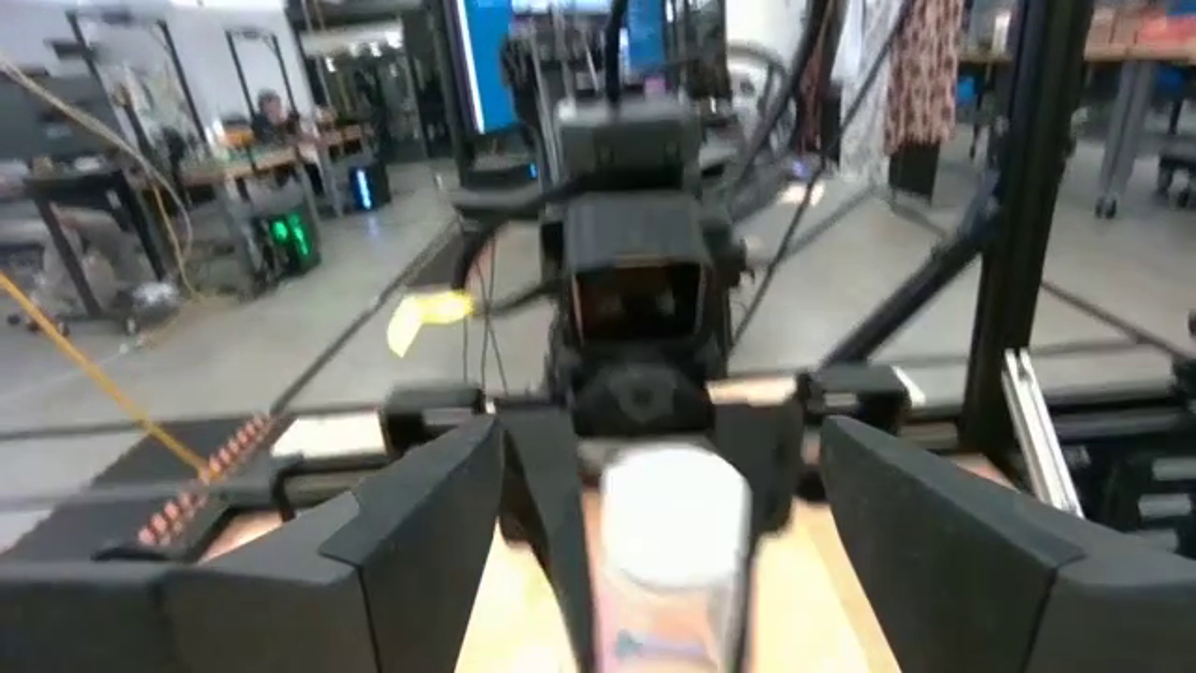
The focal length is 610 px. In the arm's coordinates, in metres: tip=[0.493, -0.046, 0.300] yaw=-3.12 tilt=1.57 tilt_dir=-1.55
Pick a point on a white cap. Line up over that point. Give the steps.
White cap: at (675, 488)
Going straight down, the gripper lands at: (671, 602)
Gap right in the picture ≈ 0.003 m
Gap up in the picture ≈ 0.019 m
Picture right, in the arm's axes = (cos(yaw), sin(yaw)) = (cos(-3.12), sin(-3.12)) = (-1.000, -0.022)
Picture up, in the arm's axes = (-sin(yaw), cos(yaw)) = (0.022, -1.000)
Move = gap right * picture right + gap up * picture up = 0.003 * (-1.000, -0.022) + 0.019 * (0.022, -1.000) = (-0.003, -0.019) m
Target = tip + move = (0.493, -0.046) + (-0.003, -0.019) = (0.490, -0.065) m
Distance to move = sqrt((-0.003)^2 + (-0.019)^2) = 0.019 m
Lined up already (within 0.02 m)? 0.019 < 0.02, so yes
